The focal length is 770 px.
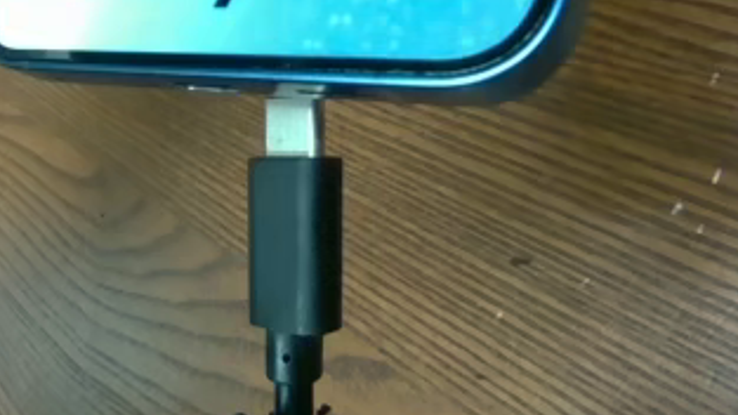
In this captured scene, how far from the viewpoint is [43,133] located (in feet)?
1.262

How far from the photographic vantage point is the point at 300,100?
0.091 m

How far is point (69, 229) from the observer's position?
352mm

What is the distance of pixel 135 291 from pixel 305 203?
242mm

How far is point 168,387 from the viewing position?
287 millimetres

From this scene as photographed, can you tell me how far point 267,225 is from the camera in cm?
8.9

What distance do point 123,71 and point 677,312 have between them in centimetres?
13.6

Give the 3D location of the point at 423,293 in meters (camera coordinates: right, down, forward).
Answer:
(0.015, 0.024, 0.223)

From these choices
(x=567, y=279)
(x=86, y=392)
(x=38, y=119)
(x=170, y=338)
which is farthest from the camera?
(x=38, y=119)

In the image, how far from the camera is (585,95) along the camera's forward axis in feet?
0.661

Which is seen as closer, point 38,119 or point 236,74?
point 236,74

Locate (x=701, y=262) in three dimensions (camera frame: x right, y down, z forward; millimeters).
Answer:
(74, 12, 178)

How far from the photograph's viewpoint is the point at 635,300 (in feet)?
0.609

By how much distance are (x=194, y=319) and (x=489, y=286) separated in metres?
0.124

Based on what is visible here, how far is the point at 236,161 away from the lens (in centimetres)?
28.3

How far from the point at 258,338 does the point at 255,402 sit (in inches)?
0.83

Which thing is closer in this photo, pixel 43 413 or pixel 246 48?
pixel 246 48

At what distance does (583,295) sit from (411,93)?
0.401 ft

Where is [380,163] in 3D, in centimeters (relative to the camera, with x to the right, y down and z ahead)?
(0.3, -1.4, 24.0)

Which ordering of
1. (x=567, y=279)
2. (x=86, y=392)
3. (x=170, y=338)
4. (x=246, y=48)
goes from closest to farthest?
(x=246, y=48)
(x=567, y=279)
(x=170, y=338)
(x=86, y=392)

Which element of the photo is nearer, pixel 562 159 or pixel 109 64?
pixel 109 64

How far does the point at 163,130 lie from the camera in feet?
1.038
